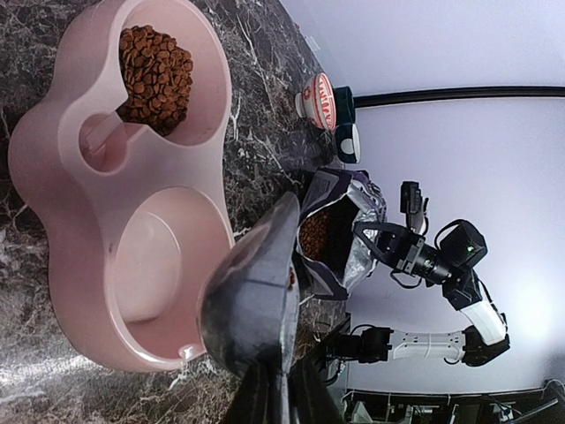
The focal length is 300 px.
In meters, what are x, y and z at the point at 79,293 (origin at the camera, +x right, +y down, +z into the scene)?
(-0.112, 0.046, 0.145)

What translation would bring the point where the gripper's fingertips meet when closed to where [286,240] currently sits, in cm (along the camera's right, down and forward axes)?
(0.1, -4.4, 1.1)

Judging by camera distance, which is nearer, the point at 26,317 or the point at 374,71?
the point at 26,317

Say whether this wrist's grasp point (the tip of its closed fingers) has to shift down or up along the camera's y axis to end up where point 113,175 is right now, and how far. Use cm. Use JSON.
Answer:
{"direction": "up", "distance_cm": 7.5}

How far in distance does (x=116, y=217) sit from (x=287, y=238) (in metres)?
0.10

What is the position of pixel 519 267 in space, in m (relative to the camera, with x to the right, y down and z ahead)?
(0.767, 0.170, 0.724)

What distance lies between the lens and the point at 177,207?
23.0cm

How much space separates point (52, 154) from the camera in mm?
122

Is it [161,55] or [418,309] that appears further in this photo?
[418,309]

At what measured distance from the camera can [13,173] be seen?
0.429 ft

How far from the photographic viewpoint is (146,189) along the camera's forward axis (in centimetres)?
17.2

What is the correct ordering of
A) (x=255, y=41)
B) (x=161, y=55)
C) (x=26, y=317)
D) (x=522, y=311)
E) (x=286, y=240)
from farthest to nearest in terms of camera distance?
(x=522, y=311)
(x=255, y=41)
(x=161, y=55)
(x=26, y=317)
(x=286, y=240)

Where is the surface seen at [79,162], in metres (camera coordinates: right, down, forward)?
(-0.099, -0.026, 0.130)

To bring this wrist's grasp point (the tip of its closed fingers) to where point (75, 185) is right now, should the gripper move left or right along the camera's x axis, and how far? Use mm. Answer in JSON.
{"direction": "left", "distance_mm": 104}

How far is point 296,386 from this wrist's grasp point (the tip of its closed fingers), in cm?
1.5

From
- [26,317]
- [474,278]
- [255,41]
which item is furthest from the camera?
[474,278]

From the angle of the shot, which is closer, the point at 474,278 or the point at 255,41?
the point at 255,41

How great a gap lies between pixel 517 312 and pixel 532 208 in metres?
0.33

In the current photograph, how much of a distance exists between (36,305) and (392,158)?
100.5 cm

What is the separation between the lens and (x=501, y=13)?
47.2 centimetres

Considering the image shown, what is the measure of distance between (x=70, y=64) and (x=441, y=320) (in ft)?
3.45

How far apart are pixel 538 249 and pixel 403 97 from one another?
2.244ft

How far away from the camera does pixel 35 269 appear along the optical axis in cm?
14.3

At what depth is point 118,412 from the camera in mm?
181

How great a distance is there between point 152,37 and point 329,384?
79.1cm

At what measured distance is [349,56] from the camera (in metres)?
0.76

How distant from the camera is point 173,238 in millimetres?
255
